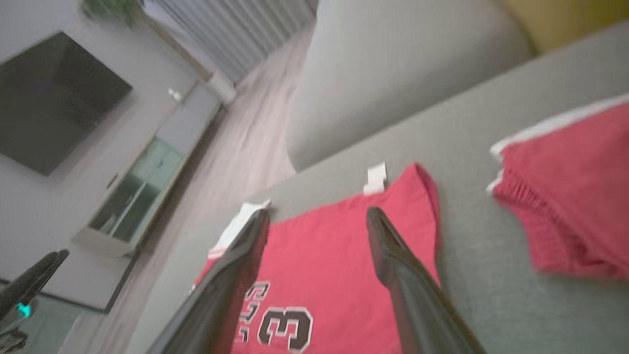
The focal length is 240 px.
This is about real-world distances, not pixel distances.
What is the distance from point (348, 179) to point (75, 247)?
2424mm

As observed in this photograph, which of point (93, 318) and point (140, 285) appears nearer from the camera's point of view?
point (140, 285)

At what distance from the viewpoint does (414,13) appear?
0.574 metres

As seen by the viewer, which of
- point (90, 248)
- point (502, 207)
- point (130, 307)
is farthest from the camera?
point (90, 248)

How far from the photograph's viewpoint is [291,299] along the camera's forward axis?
0.295m

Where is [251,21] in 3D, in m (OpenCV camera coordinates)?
(-0.872, -2.438, 3.318)

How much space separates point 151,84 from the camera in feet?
9.022

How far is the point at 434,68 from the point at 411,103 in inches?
2.86

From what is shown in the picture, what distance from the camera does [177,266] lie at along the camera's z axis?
23.83 inches

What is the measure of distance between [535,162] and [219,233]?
541 mm

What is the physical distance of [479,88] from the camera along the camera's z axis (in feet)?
1.066

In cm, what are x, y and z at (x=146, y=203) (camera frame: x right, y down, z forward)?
(-148.5, 6.3, 211.0)

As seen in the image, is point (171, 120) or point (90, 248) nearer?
point (90, 248)

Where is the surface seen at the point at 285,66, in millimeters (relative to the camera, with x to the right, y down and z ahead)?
(-314, -1424, 2633)

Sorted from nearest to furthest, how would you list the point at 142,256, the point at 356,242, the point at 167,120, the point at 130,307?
the point at 356,242, the point at 130,307, the point at 142,256, the point at 167,120

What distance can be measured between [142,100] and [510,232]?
335.5 centimetres

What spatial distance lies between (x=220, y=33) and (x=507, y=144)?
4307 millimetres

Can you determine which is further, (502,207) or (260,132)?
(260,132)

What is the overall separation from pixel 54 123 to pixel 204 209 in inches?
57.52

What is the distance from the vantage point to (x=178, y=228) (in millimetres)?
1920

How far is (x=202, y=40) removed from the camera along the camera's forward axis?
3.566 meters

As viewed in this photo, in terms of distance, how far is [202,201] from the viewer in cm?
188.5

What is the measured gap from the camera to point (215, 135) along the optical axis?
2894mm
